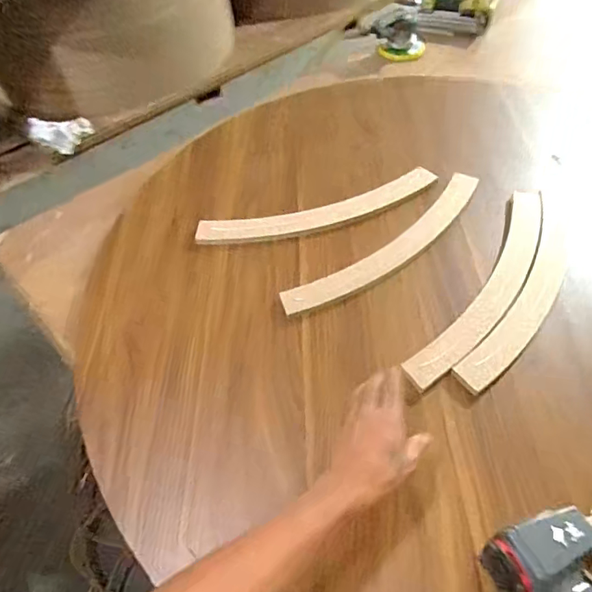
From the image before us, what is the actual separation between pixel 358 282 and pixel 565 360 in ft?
1.029

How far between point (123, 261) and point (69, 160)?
4.869ft

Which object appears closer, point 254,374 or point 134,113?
point 254,374

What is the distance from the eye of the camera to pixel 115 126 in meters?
2.152

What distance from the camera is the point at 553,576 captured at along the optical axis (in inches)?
18.21

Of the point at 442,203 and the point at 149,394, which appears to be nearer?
the point at 149,394

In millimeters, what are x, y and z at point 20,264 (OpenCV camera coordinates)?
(-485, -55, 857)

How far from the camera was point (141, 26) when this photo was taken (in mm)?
2149

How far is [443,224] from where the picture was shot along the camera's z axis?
2.775 ft

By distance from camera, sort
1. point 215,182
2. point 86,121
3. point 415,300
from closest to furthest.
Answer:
point 415,300
point 215,182
point 86,121

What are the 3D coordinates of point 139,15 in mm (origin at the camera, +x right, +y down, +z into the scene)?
(-685, -1224, 2130)

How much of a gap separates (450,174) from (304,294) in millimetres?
383

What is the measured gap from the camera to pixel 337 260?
2.673ft

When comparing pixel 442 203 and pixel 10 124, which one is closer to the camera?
pixel 442 203

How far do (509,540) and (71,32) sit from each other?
7.839 feet

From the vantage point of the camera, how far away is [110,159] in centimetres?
216.0

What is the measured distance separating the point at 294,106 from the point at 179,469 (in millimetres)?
798

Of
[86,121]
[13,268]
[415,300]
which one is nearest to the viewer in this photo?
[415,300]

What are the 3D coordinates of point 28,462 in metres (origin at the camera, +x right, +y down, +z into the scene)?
(-0.905, 0.563, 1.647)

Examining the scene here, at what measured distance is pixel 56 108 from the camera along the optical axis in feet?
7.055

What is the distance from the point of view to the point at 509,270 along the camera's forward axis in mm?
772

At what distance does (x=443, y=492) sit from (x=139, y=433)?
0.390 m

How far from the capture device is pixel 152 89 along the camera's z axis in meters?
2.222
